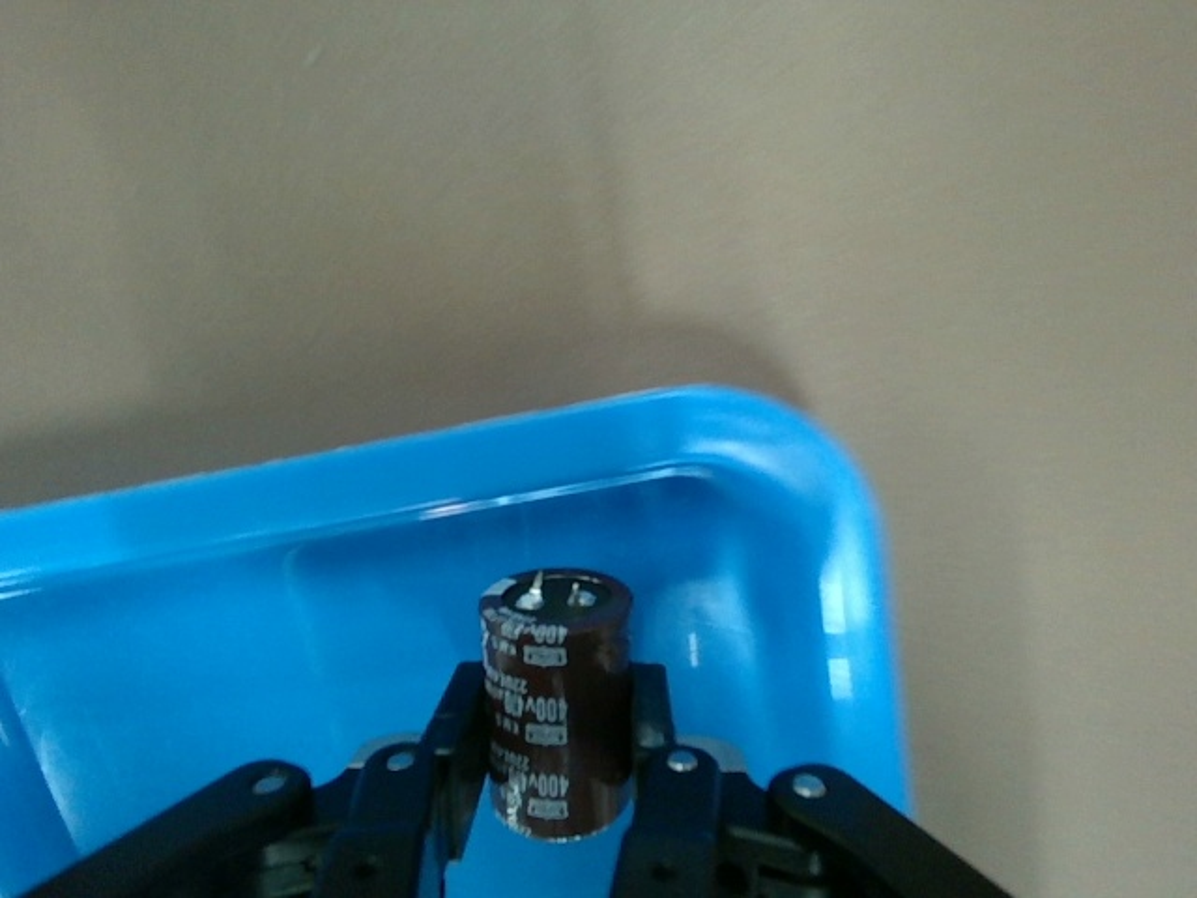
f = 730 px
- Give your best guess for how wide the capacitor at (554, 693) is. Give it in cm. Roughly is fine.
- ~3 cm
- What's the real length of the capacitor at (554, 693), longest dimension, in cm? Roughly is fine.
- ~5 cm
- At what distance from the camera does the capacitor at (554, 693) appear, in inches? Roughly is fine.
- ~5 in
